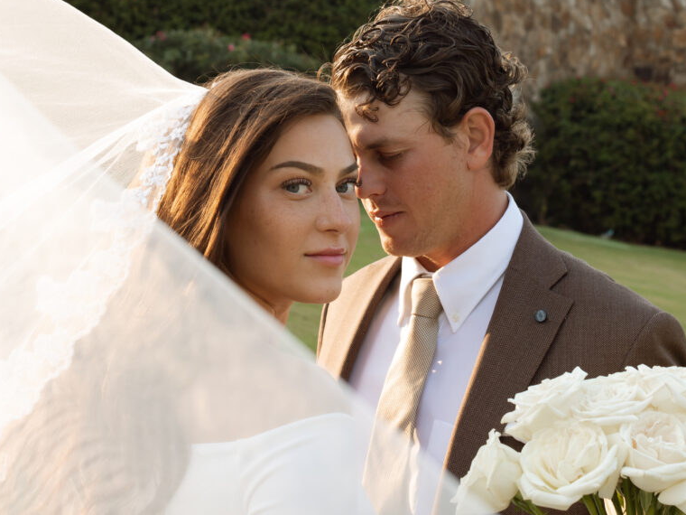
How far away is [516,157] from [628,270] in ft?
28.2

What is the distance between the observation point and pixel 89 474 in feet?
5.43

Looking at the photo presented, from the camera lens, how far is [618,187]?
1469 cm

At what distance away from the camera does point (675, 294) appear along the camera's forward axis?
33.4 feet

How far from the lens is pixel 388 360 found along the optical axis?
9.75 ft

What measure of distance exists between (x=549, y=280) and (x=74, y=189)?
4.82 feet

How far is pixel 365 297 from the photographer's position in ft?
10.4

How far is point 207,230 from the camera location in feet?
6.51

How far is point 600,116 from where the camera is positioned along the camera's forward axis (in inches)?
582

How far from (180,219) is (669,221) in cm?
1409

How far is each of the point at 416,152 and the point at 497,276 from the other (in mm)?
498

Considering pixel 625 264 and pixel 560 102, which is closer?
pixel 625 264

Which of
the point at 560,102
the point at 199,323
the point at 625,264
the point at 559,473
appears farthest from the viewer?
the point at 560,102

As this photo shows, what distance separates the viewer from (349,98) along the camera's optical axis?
2996 millimetres

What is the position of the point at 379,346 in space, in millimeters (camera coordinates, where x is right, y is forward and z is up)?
(124, 3035, -302)

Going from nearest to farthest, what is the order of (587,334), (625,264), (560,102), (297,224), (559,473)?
1. (559,473)
2. (297,224)
3. (587,334)
4. (625,264)
5. (560,102)

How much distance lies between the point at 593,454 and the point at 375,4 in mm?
11887

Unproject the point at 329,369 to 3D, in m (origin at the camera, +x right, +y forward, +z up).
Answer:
(-0.05, 3.09, -0.39)

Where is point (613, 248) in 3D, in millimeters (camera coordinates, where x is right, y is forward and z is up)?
(4019, 13341, 128)

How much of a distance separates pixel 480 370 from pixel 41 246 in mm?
1295

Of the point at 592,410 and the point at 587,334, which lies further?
the point at 587,334

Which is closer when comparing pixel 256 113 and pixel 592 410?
pixel 592 410

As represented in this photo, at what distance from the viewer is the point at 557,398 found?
5.00 ft
